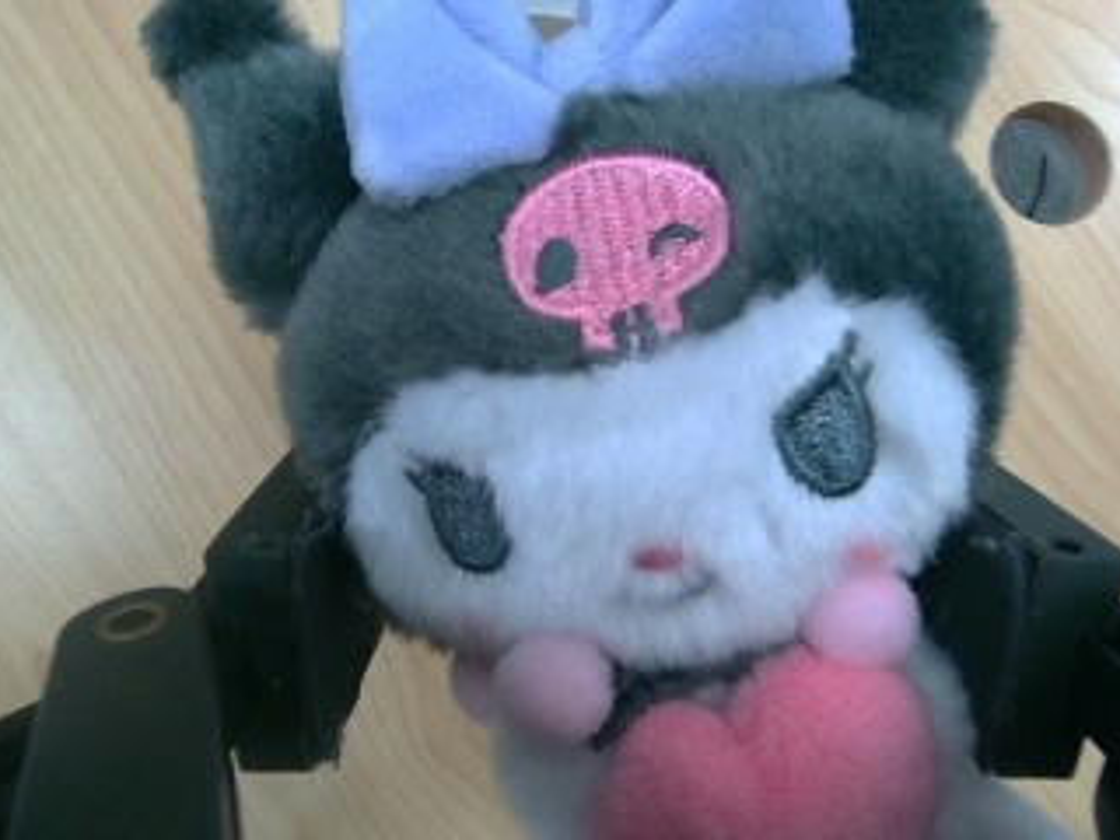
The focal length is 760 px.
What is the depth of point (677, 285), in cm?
6.3
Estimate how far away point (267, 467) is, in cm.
27.3
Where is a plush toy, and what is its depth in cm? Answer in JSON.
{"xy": [610, 253], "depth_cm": 6.3}
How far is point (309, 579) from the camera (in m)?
0.072
